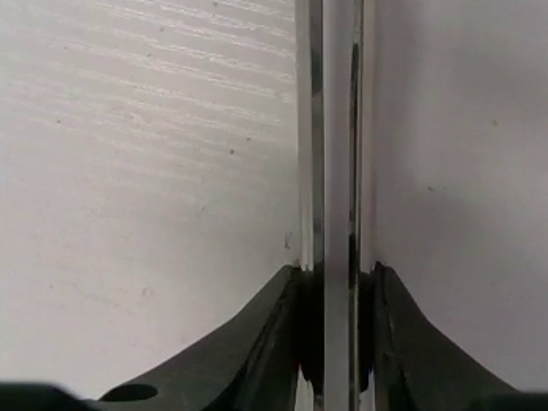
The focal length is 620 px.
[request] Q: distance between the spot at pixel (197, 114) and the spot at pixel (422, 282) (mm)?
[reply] 65 millimeters
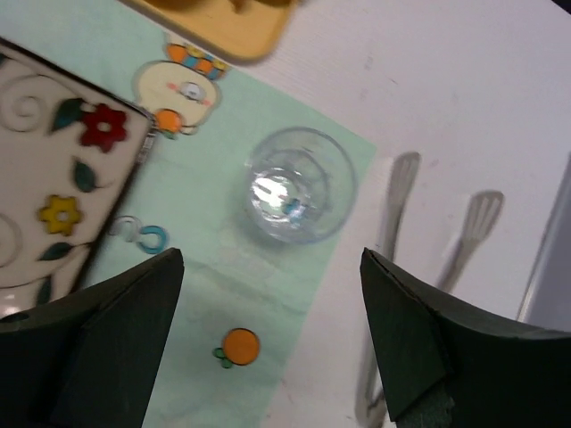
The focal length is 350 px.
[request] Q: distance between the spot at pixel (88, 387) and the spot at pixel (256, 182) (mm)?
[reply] 261 millimeters
